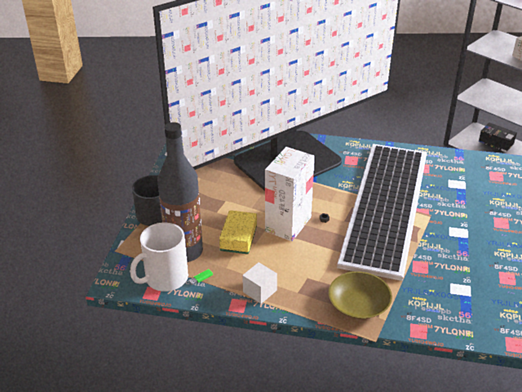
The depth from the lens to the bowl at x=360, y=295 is 1.36 m.
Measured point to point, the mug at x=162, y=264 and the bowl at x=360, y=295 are 0.38 m apart.
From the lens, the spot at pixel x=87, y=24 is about 3.72 m away.
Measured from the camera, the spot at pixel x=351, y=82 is 1.68 m away.
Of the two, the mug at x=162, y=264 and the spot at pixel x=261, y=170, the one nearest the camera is the mug at x=162, y=264.
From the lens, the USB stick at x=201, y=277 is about 1.39 m away.
